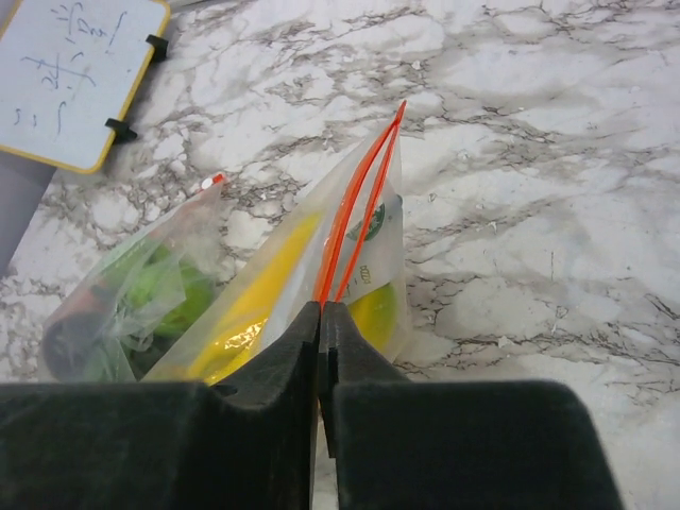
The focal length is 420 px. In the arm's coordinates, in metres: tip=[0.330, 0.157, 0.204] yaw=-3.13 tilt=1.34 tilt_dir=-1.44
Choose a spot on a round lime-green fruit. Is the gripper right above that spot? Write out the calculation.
Round lime-green fruit: pixel (374, 310)
Going straight down, the gripper lands at: (447, 379)
Offset right in the picture ≈ -0.011 m
Offset up in the picture ≈ 0.023 m
Picture right, in the arm's axes = (cos(yaw), sin(yaw)) = (cos(-3.13), sin(-3.13)) = (-1.000, -0.012)
Picture up, in the arm's axes = (-sin(yaw), cos(yaw)) = (0.012, -1.000)
Move = offset right × picture right + offset up × picture up = -0.011 × (-1.000, -0.012) + 0.023 × (0.012, -1.000) = (0.011, -0.023) m
New position = tip + move = (0.330, 0.157) + (0.011, -0.023) = (0.341, 0.134) m
Length of the move = √(0.011² + (-0.023)²) = 0.025 m
Lined up (within 0.02 m)? 0.025 ≥ 0.02, so no
